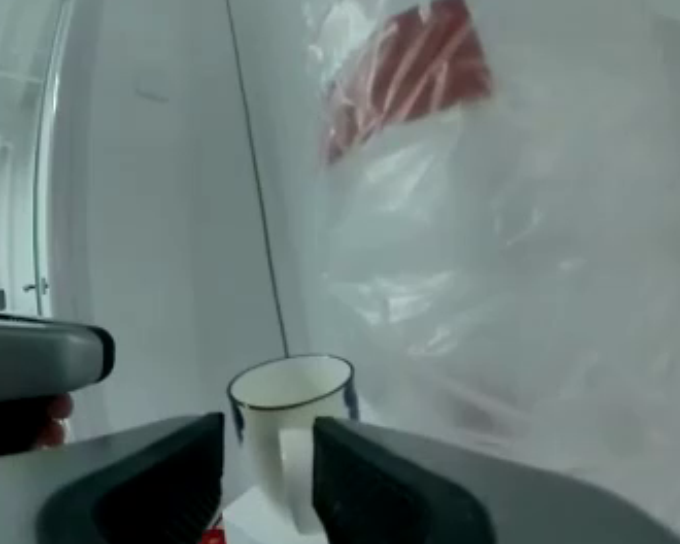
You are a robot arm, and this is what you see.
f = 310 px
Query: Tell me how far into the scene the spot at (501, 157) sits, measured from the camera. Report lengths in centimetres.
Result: Approximately 11.6 centimeters.
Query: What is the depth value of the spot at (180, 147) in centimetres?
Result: Approximately 59.6 centimeters.
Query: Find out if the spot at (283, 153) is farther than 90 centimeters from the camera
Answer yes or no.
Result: No.
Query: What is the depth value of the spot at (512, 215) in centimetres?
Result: Approximately 11.7 centimeters.
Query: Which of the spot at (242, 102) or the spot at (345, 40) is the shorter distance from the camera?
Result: The spot at (345, 40).
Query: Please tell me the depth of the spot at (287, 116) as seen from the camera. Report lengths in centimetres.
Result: Approximately 44.7 centimeters.
